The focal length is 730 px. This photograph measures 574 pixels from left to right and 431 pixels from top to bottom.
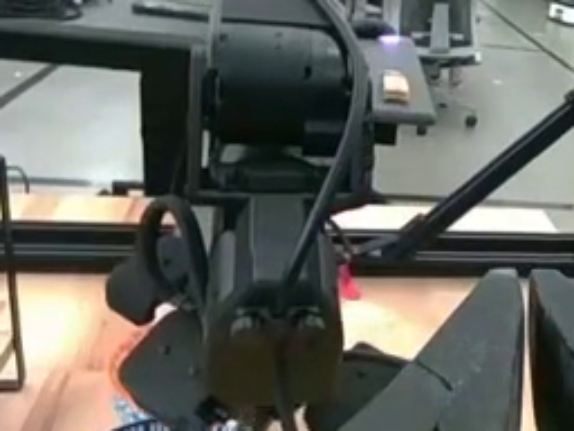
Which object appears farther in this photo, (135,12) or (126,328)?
(135,12)

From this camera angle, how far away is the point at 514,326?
3.19 inches

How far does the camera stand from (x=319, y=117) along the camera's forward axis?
0.326m

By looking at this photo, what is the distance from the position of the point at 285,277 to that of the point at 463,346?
21.4cm

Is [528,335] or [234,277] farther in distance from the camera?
[234,277]

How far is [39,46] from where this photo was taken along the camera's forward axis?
1092 millimetres

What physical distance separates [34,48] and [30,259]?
45.2 cm

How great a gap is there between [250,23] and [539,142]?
0.458 metres

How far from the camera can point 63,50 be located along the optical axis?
1.093m

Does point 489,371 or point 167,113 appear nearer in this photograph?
point 489,371

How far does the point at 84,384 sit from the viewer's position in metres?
0.597

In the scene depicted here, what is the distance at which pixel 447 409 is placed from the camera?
0.210 ft

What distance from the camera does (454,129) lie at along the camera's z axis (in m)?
3.806

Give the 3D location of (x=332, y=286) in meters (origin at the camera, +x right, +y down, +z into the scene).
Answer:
(0.020, 0.029, 0.306)

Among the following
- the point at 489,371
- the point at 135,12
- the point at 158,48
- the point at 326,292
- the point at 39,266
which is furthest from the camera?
the point at 135,12

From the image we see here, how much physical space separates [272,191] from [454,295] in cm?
43.9

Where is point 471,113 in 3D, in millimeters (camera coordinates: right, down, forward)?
(1053, -582, 4029)

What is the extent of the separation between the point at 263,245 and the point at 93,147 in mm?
3162

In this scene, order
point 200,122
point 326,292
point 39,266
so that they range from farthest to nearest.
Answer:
point 39,266, point 200,122, point 326,292

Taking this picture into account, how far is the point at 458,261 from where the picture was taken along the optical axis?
0.747 m

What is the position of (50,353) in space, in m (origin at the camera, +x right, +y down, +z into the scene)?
(-0.178, 0.107, 0.633)

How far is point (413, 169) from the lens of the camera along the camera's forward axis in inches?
128.45

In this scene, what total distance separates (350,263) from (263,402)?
0.442 metres
